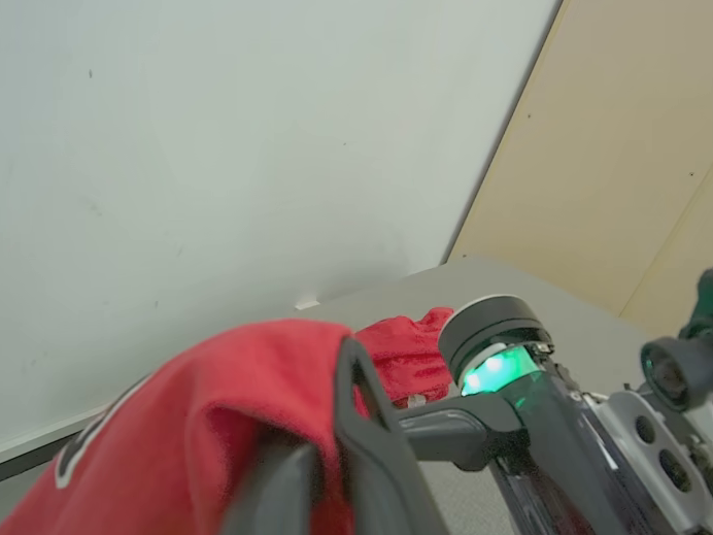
Q1. How far back is pixel [614, 291] relative to pixel [266, 163], as seen by the camera?
A1. Approx. 0.72 m.

Q2. How far back is pixel [481, 61] relative to pixel [10, 322], as seen by the camera?
A2. Approx. 0.81 m.

Q3. How far back is pixel [514, 252] relative to pixel [366, 270], as seen by the camera?
A3. Approx. 0.34 m.

Q4. What distance is pixel [476, 40] from the camera at?
A4. Approx. 1.33 m.

Q5. how far away is pixel [10, 322] from pixel [476, 40]
A5. Approx. 1.22 m.

Q6. Straight-line distance, pixel [481, 61] to pixel [266, 163]?
A6. Approx. 0.80 m.

Q7. Say how far pixel [614, 291] is from pixel [366, 270].
A7. Approx. 0.80 m.

